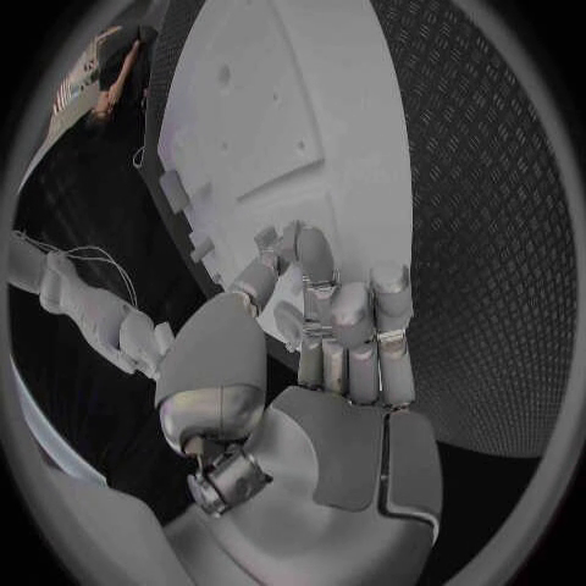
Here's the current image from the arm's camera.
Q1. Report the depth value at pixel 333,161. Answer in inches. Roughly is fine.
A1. 4 in

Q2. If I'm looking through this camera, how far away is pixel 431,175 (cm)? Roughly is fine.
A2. 6 cm

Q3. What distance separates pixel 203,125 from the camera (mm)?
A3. 121 mm

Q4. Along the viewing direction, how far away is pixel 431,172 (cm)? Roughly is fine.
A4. 6 cm

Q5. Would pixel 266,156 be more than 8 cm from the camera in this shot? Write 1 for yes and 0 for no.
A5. 1

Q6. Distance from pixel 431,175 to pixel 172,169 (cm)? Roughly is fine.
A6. 33 cm

